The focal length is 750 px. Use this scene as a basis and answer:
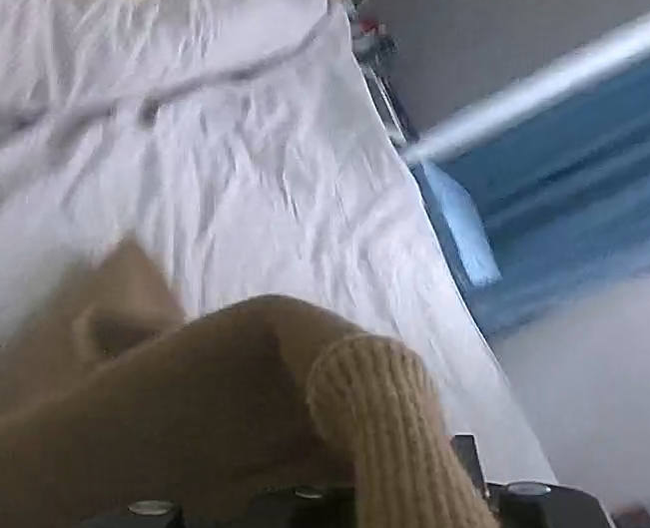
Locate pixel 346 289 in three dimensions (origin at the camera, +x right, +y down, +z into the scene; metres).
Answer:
(0.025, 0.029, 0.860)

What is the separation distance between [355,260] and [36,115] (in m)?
0.489

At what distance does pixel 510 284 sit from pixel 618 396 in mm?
1026

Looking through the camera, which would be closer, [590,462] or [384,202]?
[384,202]

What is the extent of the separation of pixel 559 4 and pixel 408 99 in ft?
1.382

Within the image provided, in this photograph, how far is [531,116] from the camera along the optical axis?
2364mm

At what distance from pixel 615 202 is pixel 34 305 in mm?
2217

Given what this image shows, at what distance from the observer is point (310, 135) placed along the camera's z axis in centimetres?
94.5

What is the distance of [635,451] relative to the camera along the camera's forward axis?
2594 millimetres

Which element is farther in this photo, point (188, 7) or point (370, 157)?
point (370, 157)

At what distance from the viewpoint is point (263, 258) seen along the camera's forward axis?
746 millimetres

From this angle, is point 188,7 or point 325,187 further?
point 325,187

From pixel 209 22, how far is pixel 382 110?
936 millimetres

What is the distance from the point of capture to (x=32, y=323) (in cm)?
43.8

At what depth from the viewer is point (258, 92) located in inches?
33.73

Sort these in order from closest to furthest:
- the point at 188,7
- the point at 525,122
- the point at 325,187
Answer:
the point at 188,7 < the point at 325,187 < the point at 525,122

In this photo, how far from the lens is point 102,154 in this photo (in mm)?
574

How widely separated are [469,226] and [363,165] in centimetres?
115.9

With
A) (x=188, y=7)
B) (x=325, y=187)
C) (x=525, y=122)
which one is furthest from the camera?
(x=525, y=122)

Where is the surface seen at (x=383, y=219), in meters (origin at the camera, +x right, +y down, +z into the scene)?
(0.079, -0.061, 1.018)

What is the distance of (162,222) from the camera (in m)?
0.617

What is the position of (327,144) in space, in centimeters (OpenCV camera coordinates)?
(0.2, -15.6, 97.5)

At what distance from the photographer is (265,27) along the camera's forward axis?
0.765m
